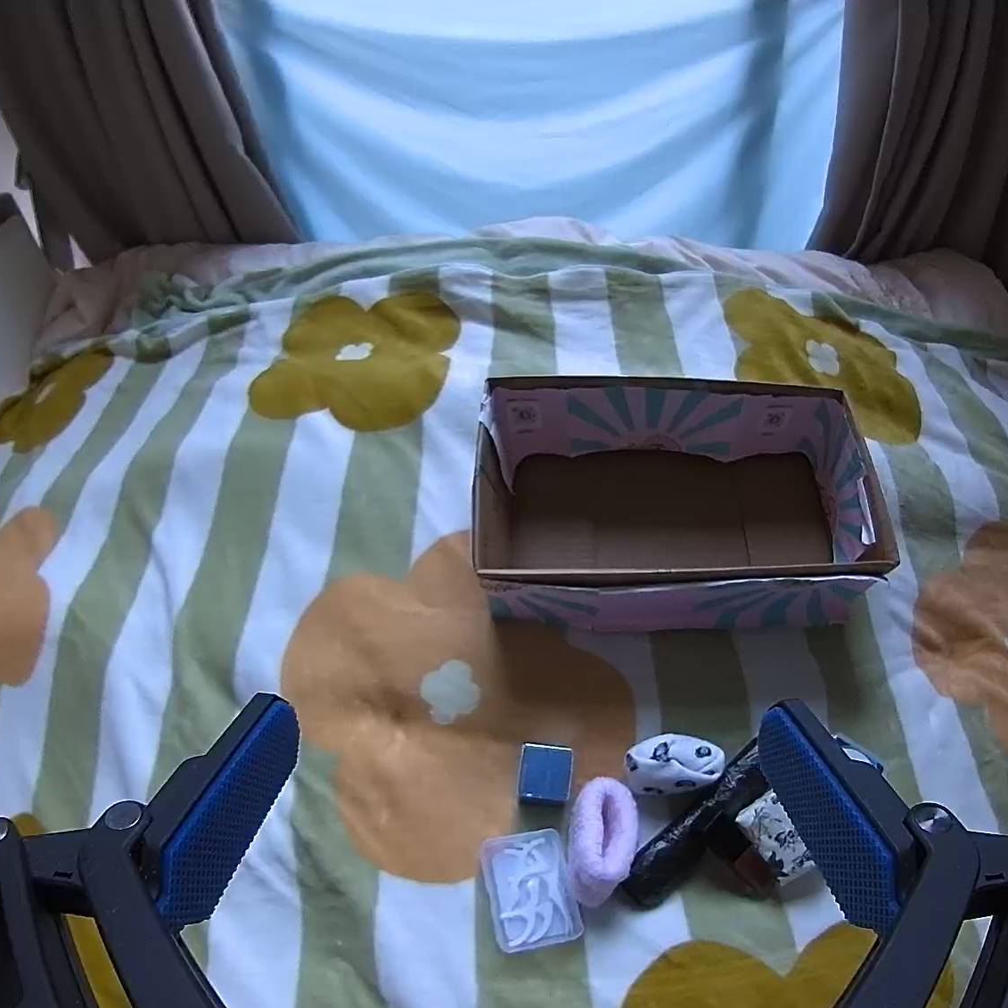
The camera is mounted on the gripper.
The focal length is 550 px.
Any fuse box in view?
No

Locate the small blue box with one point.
(546, 774)

